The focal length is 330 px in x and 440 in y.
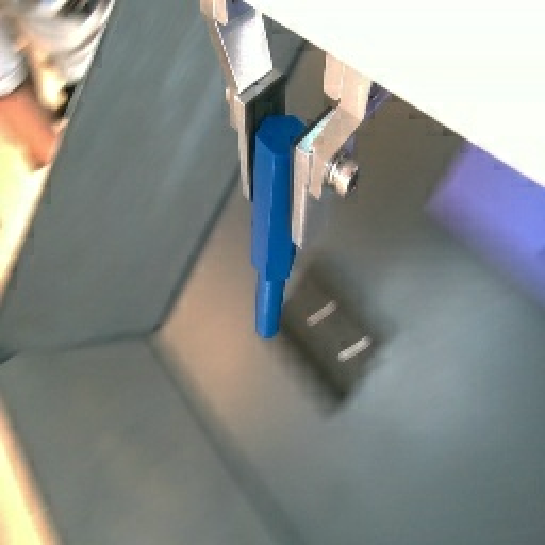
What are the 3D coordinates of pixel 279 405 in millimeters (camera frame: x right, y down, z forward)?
(18, 132, 438)

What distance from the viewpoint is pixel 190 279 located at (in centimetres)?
50.9

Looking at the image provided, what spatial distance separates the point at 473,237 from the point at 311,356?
0.201 metres

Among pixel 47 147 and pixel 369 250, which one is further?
pixel 47 147

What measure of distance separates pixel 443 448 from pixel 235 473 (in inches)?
10.12

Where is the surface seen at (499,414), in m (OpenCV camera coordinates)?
(0.238, 0.109, 0.336)

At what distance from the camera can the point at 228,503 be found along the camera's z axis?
426 millimetres

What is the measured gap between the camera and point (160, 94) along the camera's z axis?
0.429 meters

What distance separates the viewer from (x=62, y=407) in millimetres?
460

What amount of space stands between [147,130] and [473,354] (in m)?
0.438

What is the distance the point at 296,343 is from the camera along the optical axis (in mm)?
397

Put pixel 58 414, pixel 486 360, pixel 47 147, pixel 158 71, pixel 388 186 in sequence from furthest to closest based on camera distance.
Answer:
1. pixel 47 147
2. pixel 58 414
3. pixel 158 71
4. pixel 388 186
5. pixel 486 360

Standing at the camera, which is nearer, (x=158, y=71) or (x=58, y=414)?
(x=158, y=71)

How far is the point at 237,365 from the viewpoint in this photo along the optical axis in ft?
1.538

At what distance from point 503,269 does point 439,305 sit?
0.066 meters

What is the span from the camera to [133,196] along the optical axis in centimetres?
45.8

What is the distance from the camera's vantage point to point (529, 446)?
1.064 feet

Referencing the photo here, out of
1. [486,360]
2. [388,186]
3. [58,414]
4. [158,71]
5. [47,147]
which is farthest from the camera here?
[47,147]

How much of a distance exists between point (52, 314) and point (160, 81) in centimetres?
29.7

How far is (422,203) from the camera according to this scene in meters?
0.375

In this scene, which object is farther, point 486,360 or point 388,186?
point 388,186

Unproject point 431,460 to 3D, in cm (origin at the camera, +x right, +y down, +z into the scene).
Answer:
(18.0, 15.5, 36.0)

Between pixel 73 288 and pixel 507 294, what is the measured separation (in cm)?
54.6
